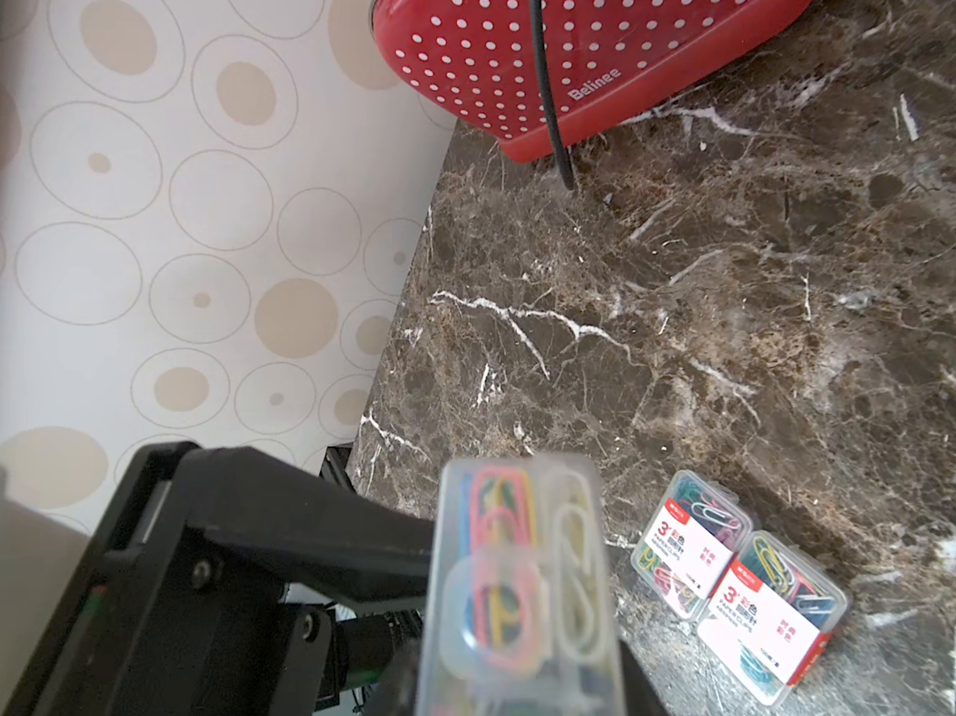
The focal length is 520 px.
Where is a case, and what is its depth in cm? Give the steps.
Location: (510, 599)
Edge pixels: (425, 648), (617, 648)
Apparent span = 617 - 425 = 192 px
Real span ~ 2.4 cm
Depth = focal length * real span / apparent span = 520 * 2.4 / 192 = 6.5 cm
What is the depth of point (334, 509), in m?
0.12
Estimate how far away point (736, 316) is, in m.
0.33
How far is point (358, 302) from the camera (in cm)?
72.4
